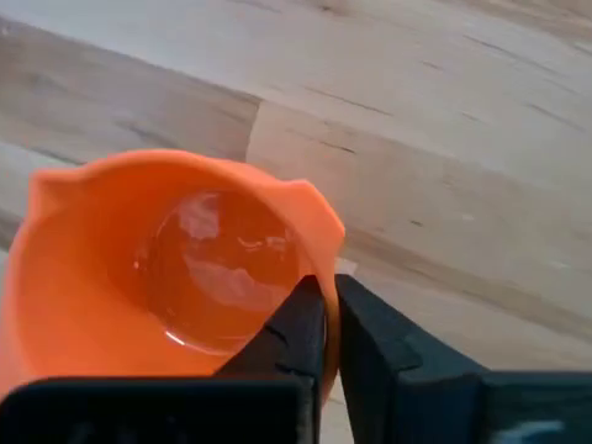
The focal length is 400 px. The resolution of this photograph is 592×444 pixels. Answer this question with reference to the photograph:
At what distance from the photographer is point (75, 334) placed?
0.365ft

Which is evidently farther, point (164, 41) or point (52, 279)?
point (164, 41)

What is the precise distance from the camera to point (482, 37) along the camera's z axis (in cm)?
12.4

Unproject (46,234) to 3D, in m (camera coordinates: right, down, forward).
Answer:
(-0.064, 0.003, 0.101)

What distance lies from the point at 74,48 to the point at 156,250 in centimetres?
8.0

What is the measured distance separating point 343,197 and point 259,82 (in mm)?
49

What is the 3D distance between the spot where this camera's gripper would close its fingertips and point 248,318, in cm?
4.0

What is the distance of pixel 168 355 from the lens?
126 millimetres

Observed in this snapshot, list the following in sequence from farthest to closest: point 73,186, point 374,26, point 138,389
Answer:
point 374,26, point 73,186, point 138,389

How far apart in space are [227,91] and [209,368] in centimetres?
9.2

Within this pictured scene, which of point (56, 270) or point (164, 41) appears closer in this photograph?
point (56, 270)

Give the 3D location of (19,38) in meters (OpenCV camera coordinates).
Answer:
(-0.101, -0.067, 0.145)

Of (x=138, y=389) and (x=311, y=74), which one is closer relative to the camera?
(x=138, y=389)

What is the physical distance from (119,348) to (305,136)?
0.293 ft

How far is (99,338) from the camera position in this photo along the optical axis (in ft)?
0.379

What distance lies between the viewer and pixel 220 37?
0.135 metres

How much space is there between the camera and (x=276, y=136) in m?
0.139

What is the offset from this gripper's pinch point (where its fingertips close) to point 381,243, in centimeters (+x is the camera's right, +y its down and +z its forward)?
(2.0, -1.2, 3.2)

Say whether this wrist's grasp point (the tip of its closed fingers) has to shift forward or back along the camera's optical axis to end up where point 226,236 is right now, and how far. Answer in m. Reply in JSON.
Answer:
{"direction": "forward", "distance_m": 0.025}

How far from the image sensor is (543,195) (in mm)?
131

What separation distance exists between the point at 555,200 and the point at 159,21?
0.477 feet

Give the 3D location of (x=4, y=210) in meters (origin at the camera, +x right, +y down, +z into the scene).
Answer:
(-0.117, -0.005, 0.159)

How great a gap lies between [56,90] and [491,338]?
0.182 meters

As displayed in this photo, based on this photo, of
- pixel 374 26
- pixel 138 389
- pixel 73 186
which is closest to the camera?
pixel 138 389

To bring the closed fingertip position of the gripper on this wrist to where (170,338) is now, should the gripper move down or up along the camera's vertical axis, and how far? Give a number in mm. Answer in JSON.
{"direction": "down", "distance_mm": 20}

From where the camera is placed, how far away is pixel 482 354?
14.3cm

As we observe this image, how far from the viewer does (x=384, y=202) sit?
5.43 inches
